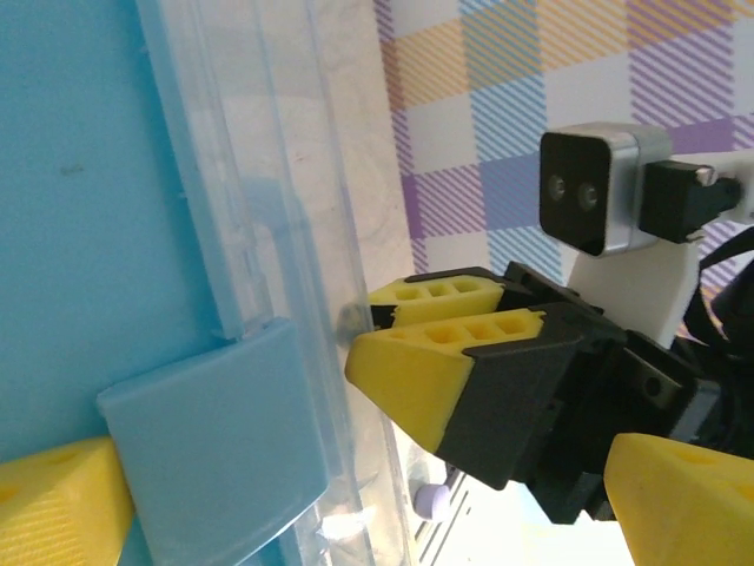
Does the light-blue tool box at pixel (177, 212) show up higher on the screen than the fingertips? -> yes
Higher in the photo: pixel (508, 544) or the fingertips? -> the fingertips
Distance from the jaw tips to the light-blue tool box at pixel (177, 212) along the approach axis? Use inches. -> 1.4 inches
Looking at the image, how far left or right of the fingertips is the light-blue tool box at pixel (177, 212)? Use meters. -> 0.046 meters left
